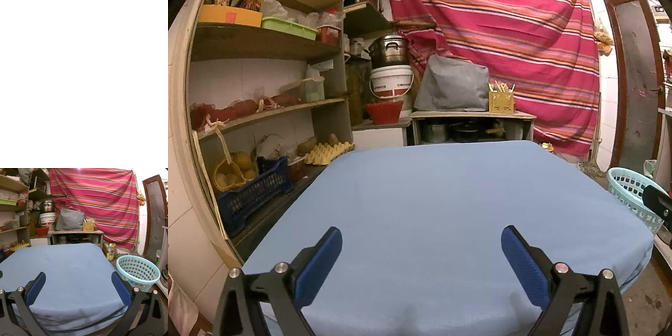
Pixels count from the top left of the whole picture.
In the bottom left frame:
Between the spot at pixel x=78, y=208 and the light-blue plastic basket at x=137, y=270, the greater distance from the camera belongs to the spot at pixel x=78, y=208.
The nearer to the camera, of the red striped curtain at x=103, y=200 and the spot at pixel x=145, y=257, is the red striped curtain at x=103, y=200.
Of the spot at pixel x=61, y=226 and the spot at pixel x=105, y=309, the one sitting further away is the spot at pixel x=61, y=226.
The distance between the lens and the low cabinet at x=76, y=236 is 4.1 ft.
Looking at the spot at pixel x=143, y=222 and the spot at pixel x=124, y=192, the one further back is the spot at pixel x=143, y=222.
